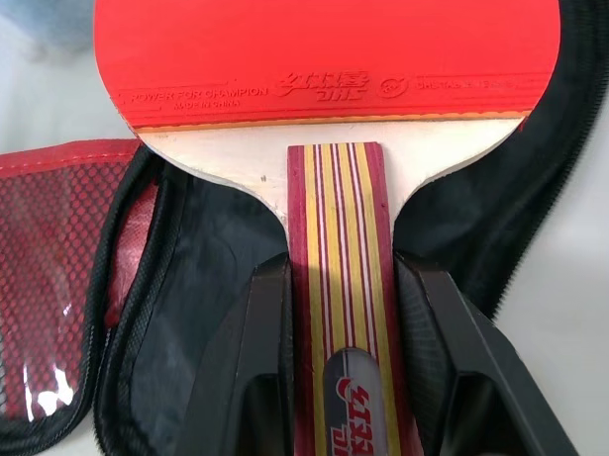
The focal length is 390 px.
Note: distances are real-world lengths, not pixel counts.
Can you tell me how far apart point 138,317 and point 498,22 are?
0.496 feet

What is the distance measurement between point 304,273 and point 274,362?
0.089ft

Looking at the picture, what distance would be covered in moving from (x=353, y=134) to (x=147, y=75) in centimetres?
6.1

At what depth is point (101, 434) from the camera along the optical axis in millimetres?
133

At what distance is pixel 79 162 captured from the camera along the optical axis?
0.161 metres

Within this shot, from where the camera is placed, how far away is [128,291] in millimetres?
143

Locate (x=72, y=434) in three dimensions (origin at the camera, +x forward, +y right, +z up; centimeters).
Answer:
(14.0, -8.4, -7.5)

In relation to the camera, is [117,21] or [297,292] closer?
[297,292]

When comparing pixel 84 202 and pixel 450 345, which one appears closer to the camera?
pixel 450 345

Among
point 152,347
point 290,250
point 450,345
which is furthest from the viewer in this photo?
point 152,347

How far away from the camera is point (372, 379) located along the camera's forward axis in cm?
7.5

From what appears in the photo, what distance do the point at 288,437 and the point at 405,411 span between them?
2.5 cm

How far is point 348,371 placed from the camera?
75mm

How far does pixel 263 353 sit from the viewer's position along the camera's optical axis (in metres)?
0.061

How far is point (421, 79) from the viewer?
0.353 feet

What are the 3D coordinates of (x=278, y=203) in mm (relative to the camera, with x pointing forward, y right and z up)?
(101, -7, 6)

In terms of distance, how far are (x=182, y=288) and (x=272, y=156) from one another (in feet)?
0.223

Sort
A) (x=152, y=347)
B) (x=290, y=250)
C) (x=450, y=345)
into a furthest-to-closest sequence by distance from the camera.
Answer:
(x=152, y=347) > (x=290, y=250) > (x=450, y=345)

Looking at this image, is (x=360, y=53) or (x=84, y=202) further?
(x=84, y=202)

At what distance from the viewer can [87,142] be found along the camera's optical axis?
16.4cm

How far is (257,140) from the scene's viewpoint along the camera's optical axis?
0.350ft

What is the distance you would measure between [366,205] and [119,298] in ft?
0.335

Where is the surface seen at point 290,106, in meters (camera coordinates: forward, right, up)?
(0.108, -0.004, 0.033)
